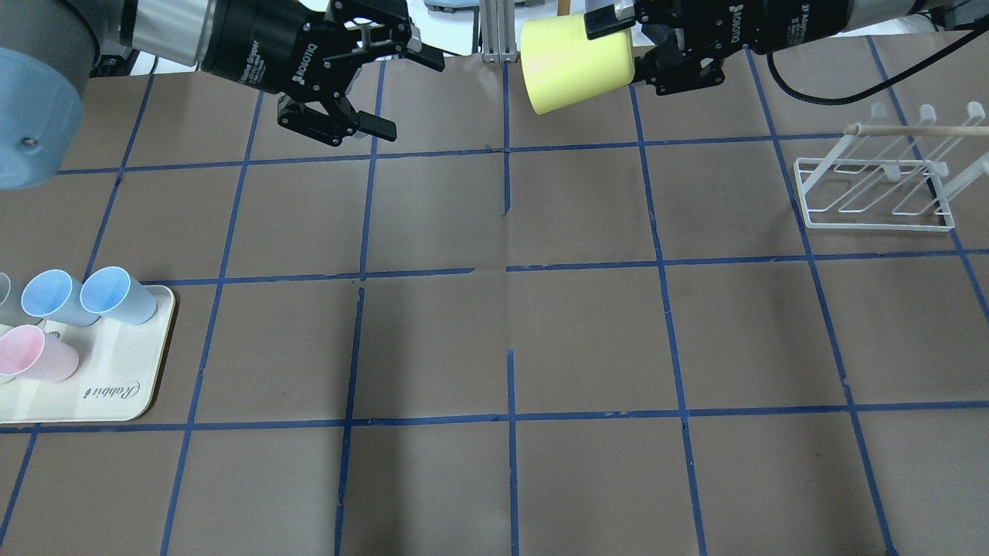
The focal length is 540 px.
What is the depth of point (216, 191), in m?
0.984
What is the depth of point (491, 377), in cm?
80.9
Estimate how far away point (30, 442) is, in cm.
80.5
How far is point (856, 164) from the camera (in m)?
0.922
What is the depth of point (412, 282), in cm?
88.1
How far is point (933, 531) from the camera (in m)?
0.699
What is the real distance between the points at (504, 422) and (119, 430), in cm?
57.7
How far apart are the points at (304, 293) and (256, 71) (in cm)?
53.9
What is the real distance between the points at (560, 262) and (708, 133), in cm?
37.5
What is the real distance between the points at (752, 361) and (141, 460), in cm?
90.9
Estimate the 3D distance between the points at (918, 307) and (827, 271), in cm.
13.7
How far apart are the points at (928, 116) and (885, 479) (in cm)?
51.6
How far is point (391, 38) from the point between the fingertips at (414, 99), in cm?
7.3
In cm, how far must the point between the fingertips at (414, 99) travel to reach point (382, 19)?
9.4
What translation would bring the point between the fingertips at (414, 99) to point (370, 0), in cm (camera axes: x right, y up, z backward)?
-1.9, 4.3, 9.2
